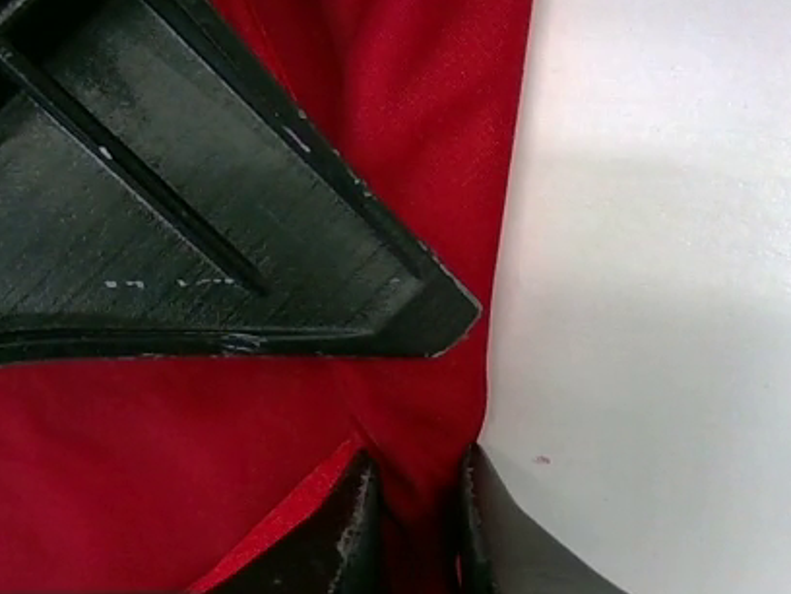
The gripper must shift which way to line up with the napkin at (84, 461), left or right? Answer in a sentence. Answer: Pretty sure it's left.
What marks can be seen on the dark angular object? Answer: It has pale scuffs and scratches, especially along its raised edges.
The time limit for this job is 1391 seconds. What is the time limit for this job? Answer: The time limit is 1391 seconds.
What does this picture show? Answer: A close view of red cloth on a white surface, with a dark, scuffed, angular object lying over the cloth and two dark gripper tips at the bottom edge.
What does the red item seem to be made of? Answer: Woven fabric
